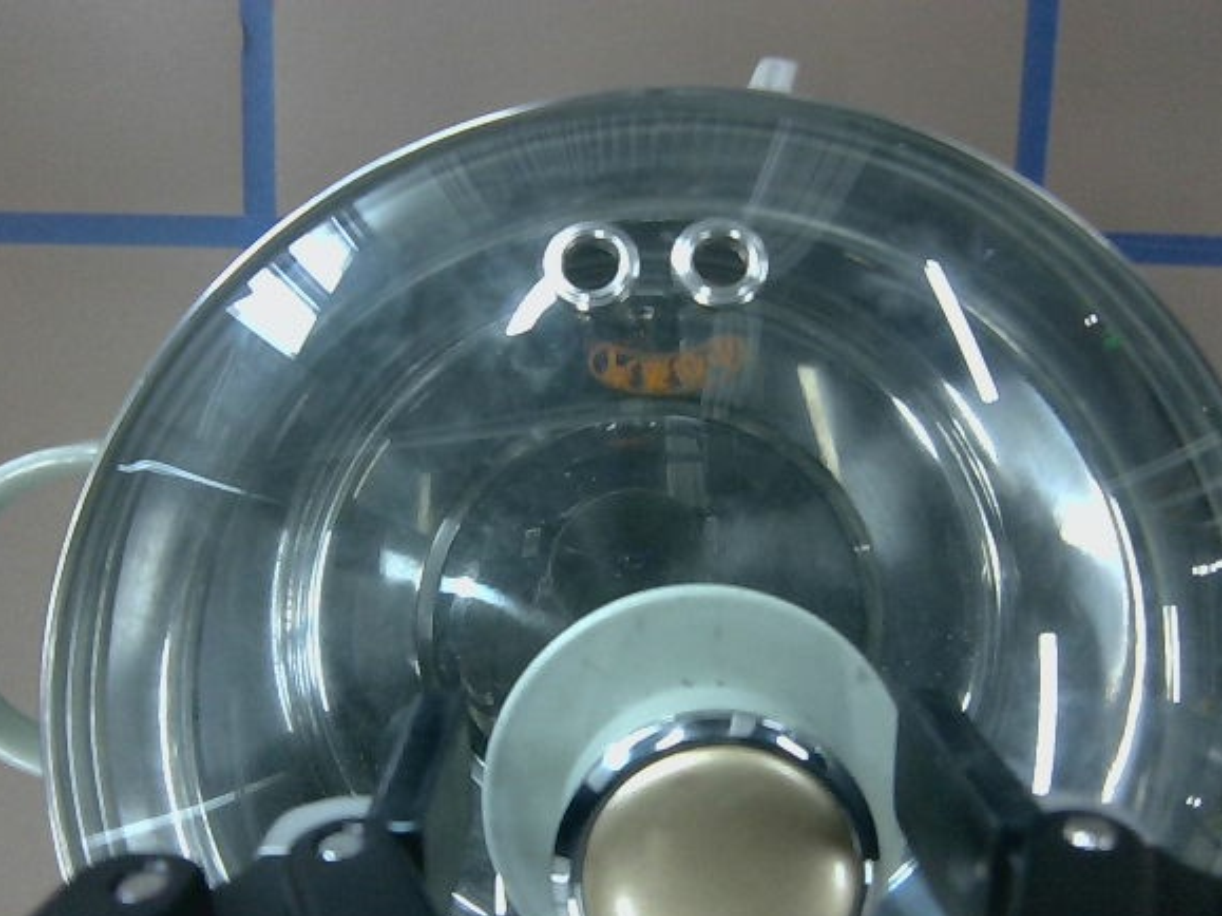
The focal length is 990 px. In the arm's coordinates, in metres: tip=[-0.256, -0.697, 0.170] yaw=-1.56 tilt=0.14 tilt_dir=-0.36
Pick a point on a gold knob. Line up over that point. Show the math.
Gold knob: pixel (718, 851)
Going straight down, the gripper lands at: (683, 742)
Error right in the image ≈ 0.002 m
Error up in the image ≈ -0.006 m
Image right, in the arm's axes = (cos(yaw), sin(yaw)) = (cos(-1.56), sin(-1.56)) = (0.011, -1.000)
Image up, in the arm's axes = (-sin(yaw), cos(yaw)) = (1.000, 0.011)
Move = error right × image right + error up × image up = 0.002 × (0.011, -1.000) + (-0.006) × (1.000, 0.011) = (-0.006, -0.002) m
Target = tip + move = (-0.256, -0.697) + (-0.006, -0.002) = (-0.262, -0.699) m
Distance to move = √((-0.006)² + (-0.002)²) = 0.006 m
Lined up to begin with (within 0.02 m)? 0.006 < 0.02, so yes
